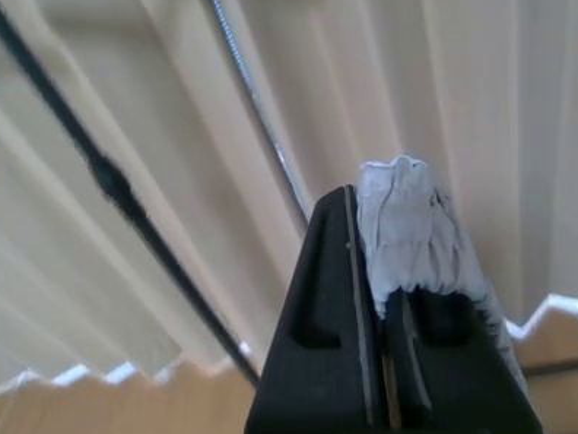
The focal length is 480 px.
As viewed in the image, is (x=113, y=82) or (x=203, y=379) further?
(x=203, y=379)

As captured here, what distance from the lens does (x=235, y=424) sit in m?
1.24

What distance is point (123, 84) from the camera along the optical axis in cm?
75.8

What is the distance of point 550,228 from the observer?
3.252ft

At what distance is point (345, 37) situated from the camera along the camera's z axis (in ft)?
2.35

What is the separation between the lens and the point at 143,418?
4.422 ft

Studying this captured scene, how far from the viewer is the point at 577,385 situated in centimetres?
101.4

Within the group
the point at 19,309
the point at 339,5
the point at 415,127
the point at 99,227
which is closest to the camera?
the point at 339,5

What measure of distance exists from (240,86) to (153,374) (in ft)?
3.25

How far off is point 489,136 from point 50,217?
2.860 feet

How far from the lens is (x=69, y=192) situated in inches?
36.16

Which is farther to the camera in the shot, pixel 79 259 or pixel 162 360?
pixel 162 360

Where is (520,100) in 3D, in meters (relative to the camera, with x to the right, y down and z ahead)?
(0.370, -0.187, 0.734)

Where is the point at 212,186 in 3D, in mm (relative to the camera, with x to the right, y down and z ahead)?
(-142, -60, 941)

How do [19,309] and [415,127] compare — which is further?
[19,309]

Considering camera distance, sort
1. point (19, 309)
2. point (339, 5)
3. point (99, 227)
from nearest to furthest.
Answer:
point (339, 5)
point (99, 227)
point (19, 309)

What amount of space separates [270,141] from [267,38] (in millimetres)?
180

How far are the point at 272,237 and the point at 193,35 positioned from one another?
0.46 m

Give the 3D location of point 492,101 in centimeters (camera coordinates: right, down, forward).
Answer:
(33.7, -19.0, 76.1)

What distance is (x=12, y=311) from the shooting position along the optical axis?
4.055 ft

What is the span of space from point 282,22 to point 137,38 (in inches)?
8.68

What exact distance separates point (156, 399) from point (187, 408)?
10.9cm

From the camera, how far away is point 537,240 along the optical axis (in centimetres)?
98.6
